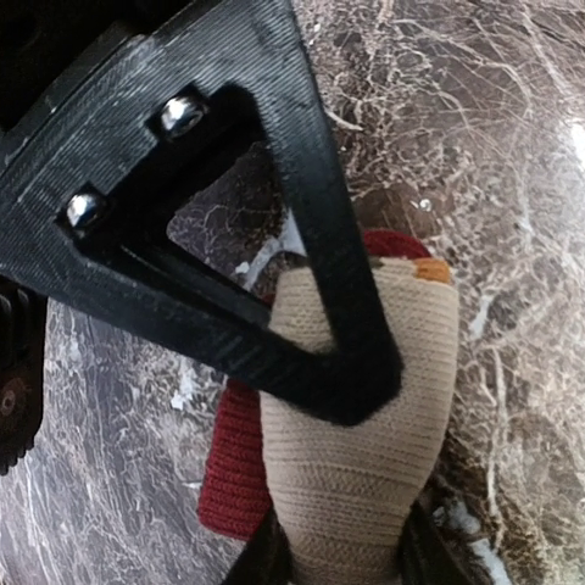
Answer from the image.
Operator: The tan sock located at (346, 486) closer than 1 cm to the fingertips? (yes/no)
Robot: no
